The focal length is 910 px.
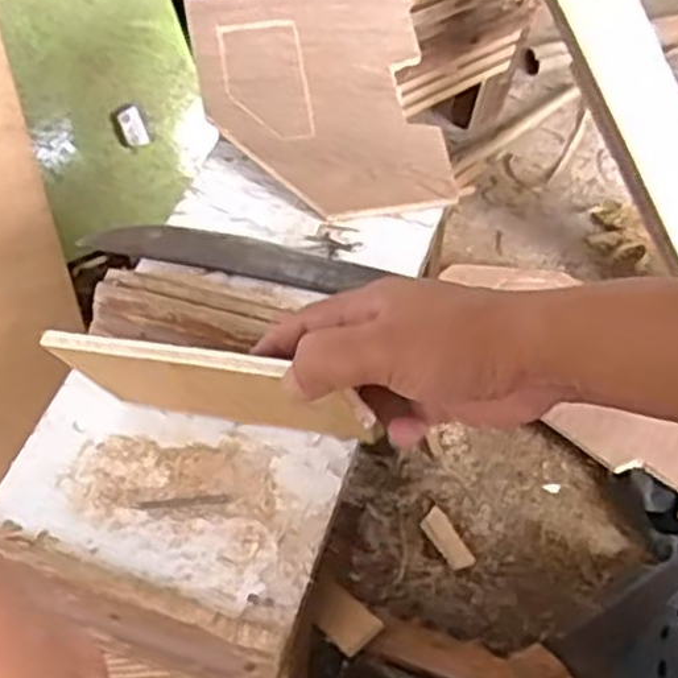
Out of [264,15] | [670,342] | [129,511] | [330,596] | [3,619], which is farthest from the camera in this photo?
[330,596]

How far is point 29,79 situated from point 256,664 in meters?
0.605

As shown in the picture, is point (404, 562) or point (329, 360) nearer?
point (329, 360)

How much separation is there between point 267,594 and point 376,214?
0.272 m

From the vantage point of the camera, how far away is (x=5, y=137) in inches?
29.49

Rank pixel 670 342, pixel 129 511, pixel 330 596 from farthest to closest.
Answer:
pixel 330 596, pixel 129 511, pixel 670 342

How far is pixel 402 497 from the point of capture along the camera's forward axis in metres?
0.836

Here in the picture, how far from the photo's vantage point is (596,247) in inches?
40.69

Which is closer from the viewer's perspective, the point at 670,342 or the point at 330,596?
the point at 670,342

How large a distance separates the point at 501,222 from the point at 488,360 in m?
0.707

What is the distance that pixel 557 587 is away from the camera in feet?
2.598

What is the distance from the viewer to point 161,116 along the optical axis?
2.923 ft

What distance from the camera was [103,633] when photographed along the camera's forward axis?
1.504 ft

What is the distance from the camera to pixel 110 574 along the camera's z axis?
46.0 cm

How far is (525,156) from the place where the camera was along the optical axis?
1.112 m

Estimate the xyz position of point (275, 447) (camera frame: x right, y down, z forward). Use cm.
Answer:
(-3.6, 6.1, 51.2)

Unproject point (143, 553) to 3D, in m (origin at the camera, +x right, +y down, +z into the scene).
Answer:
(-0.102, 0.111, 0.474)

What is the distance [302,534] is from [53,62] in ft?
1.844

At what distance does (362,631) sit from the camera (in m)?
0.729

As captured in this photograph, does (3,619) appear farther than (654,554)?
No

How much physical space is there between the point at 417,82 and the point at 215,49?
40.4 cm

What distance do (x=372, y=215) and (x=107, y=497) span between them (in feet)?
0.844

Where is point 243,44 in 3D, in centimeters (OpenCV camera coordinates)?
(-6.8, -21.0, 64.9)
